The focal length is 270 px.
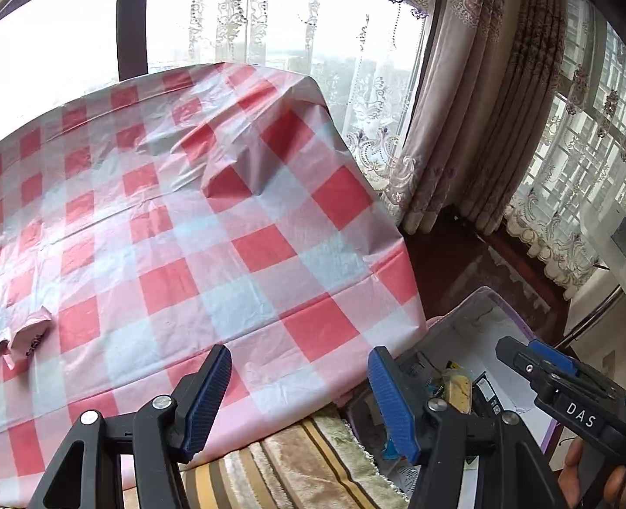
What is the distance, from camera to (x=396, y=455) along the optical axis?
0.746ft

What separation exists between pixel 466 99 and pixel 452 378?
941 mm

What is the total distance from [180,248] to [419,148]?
0.966 m

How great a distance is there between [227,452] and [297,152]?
0.322 metres

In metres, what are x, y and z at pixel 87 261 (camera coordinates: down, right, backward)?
(0.001, -0.274, -0.244)

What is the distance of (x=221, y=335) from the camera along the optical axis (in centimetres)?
21.7

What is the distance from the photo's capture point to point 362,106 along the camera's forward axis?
34.70 inches

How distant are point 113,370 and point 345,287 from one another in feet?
0.787

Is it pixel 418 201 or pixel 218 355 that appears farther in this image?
pixel 418 201

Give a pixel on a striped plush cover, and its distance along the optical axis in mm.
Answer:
[303,481], 118 mm

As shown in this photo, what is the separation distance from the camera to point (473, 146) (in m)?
1.169

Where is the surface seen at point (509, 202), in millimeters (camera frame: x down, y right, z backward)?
(-337, 1153, -1255)

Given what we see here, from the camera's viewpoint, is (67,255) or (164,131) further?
(164,131)

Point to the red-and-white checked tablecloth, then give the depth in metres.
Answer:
(199, 223), 0.309 metres

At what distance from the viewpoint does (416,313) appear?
257 mm

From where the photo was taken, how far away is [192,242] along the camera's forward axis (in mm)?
287

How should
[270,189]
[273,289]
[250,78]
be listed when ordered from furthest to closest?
1. [250,78]
2. [270,189]
3. [273,289]

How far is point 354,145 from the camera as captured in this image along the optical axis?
3.316 feet

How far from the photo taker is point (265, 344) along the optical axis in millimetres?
218
